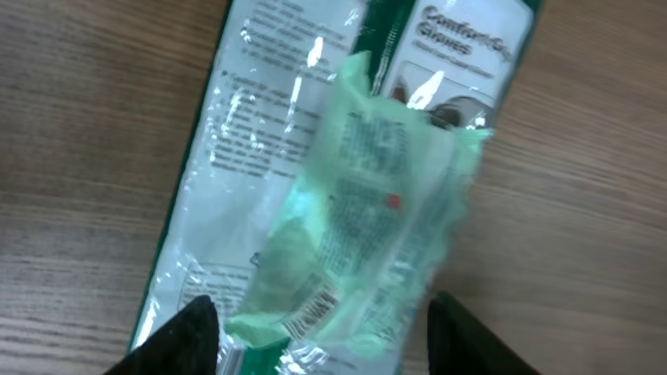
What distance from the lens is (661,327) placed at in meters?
0.269

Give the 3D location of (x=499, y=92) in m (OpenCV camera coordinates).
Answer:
(0.078, -0.045, 0.181)

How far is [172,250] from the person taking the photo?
15.5 cm

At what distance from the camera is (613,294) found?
0.250 metres

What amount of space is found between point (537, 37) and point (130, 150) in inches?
8.00

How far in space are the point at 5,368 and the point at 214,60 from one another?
0.161 m

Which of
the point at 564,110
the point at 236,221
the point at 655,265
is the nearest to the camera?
the point at 236,221

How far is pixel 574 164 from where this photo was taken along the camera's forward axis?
0.721 feet

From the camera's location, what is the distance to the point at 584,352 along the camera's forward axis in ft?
0.836

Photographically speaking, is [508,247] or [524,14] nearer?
[524,14]

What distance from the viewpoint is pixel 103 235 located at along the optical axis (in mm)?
162

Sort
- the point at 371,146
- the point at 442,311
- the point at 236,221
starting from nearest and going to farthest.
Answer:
the point at 442,311, the point at 371,146, the point at 236,221

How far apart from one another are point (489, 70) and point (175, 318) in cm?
16.3

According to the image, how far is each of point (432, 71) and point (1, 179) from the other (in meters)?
0.184

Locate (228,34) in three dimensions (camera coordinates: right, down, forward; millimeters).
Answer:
(-40, -59, 144)

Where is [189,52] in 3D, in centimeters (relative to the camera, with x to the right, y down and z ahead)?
(-6.0, -5.6, 15.5)

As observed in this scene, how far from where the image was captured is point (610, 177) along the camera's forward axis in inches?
9.01

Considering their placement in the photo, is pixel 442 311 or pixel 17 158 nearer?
pixel 442 311

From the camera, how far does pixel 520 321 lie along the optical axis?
23.4 centimetres

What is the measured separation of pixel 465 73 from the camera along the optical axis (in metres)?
0.173

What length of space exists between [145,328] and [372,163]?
0.381ft

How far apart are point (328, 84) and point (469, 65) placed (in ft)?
0.215

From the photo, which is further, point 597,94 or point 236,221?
point 597,94
